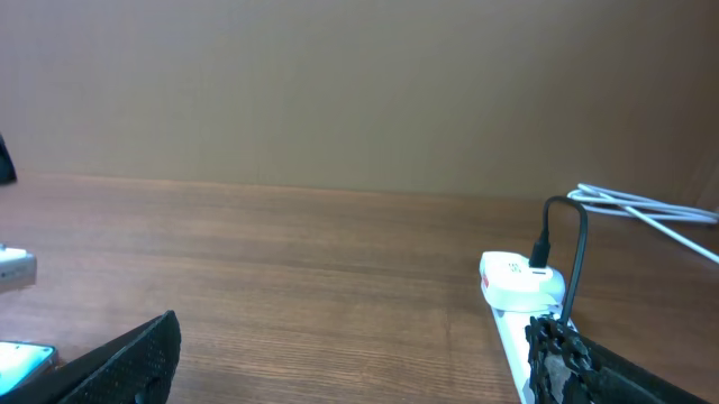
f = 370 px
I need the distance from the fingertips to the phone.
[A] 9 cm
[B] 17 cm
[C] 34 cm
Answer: C
